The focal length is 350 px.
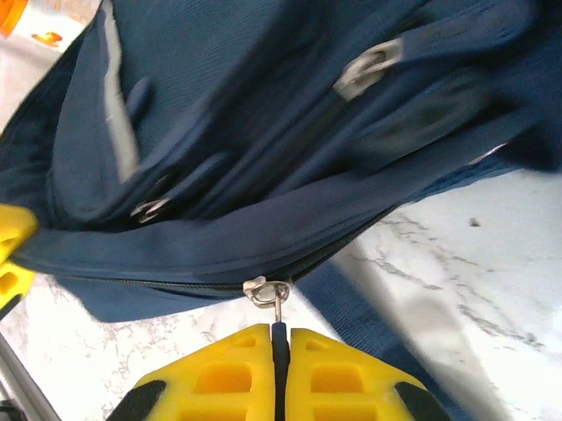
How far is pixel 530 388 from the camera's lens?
0.128 m

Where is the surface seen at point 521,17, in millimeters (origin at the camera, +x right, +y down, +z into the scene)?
(63, -52, 90)

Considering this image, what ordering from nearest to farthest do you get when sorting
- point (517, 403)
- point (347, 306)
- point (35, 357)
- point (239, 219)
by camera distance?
1. point (239, 219)
2. point (517, 403)
3. point (347, 306)
4. point (35, 357)

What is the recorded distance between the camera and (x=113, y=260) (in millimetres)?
122

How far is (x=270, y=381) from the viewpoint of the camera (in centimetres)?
6.4

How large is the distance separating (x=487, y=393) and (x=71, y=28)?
525 millimetres

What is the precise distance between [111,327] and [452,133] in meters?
0.327

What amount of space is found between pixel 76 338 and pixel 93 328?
3.7 cm

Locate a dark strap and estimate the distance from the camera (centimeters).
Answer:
[378,324], 16.3 centimeters

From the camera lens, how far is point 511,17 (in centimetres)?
9.1

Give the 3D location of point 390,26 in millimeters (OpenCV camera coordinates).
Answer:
(34, -58, 106)

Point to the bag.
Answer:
[263,132]

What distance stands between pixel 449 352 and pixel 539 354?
32mm

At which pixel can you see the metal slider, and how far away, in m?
[266, 291], 0.099 m

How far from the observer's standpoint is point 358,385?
0.068m

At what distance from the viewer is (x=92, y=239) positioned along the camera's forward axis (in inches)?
5.33

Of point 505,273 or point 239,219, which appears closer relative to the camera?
point 239,219

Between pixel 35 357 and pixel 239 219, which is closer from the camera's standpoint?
pixel 239 219

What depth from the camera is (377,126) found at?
102 millimetres

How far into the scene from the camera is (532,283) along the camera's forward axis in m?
0.133
